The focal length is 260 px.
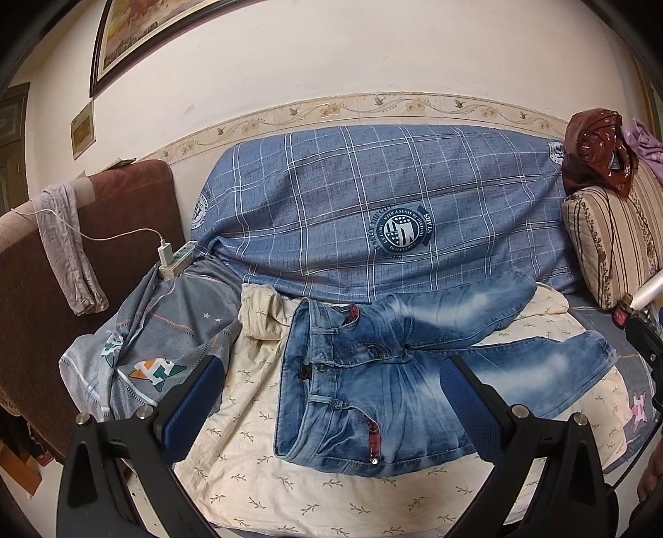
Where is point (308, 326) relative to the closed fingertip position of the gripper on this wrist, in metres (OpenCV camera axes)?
(-0.043, 0.051, 0.383)

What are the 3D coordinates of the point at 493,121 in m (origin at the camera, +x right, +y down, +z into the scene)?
(0.616, -0.616, 0.662)

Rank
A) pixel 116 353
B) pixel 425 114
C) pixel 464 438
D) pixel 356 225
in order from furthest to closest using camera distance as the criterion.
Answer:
pixel 425 114
pixel 356 225
pixel 116 353
pixel 464 438

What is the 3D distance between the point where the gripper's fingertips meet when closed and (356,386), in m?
0.288

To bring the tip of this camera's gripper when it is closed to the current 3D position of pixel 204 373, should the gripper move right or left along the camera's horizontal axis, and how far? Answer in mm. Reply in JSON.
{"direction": "left", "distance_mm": 52}

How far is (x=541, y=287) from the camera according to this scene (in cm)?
49.3

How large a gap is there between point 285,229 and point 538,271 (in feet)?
2.308

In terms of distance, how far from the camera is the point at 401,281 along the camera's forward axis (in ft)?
1.942

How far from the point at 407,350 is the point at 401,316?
0.214ft

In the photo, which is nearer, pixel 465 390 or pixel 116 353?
pixel 465 390

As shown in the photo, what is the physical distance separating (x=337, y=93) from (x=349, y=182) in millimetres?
433

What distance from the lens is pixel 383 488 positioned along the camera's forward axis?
0.246 m

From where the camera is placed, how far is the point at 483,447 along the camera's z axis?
6.4 cm

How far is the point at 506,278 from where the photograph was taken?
1.768 feet

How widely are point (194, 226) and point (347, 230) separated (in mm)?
499

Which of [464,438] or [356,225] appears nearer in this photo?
[464,438]

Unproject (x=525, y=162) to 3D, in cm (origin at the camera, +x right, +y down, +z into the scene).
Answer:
(55.3, -34.7, 50.0)

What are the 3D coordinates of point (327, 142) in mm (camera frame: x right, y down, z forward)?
(-8, -374, 591)

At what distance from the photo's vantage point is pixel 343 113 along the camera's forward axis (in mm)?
737

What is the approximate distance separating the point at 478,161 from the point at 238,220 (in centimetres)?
65.5

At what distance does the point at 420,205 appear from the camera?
58.2 cm

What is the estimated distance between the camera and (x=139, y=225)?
71.3 cm

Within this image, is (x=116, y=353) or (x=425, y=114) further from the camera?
(x=425, y=114)

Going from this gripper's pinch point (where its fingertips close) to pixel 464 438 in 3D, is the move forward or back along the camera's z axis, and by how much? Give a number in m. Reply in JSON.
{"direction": "forward", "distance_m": 0.144}

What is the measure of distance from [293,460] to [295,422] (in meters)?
0.060

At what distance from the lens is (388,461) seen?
268 millimetres

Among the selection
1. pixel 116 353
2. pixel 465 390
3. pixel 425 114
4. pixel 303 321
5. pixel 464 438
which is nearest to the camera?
pixel 465 390
